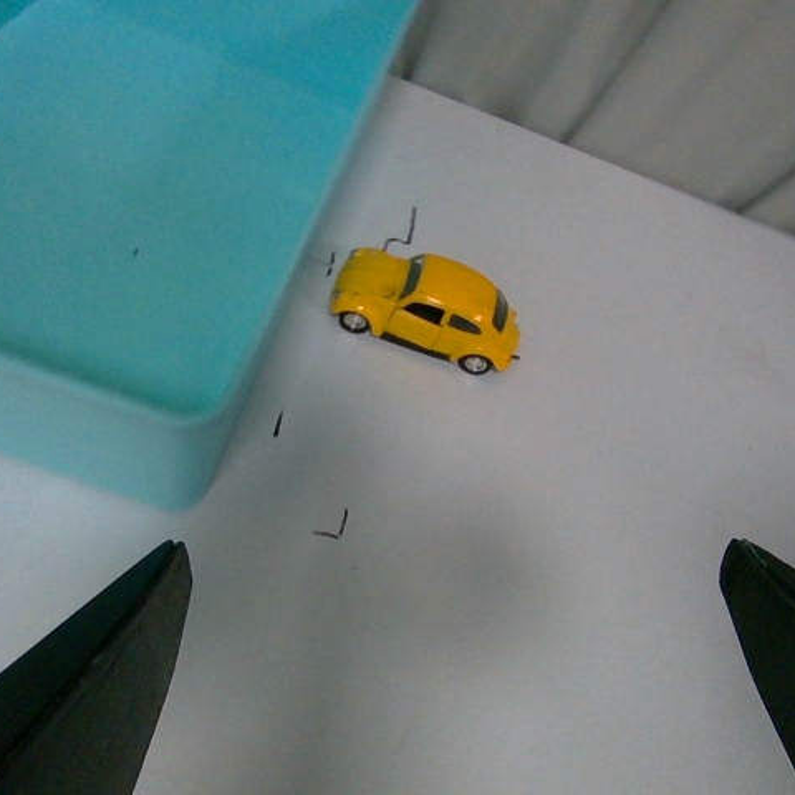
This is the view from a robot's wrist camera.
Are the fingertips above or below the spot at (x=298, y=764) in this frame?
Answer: The fingertips appear above the spot at (x=298, y=764) in the frame.
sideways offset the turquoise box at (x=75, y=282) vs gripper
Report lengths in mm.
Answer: Close to 158 mm to the left.
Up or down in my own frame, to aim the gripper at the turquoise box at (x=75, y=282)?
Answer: To aim directly at the turquoise box at (x=75, y=282), the end effector must shift, in its own frame, down.
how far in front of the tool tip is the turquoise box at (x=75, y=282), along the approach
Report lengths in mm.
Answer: I'd say 227 mm.
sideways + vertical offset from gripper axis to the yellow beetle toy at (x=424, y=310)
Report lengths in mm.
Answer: It's 11 mm to the right and 58 mm down.
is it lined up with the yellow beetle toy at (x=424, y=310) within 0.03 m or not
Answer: Nope.
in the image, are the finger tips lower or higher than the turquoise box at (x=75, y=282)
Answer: The finger tips are lower in the image.
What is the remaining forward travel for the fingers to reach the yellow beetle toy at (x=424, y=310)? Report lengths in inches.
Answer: Still 10 in.
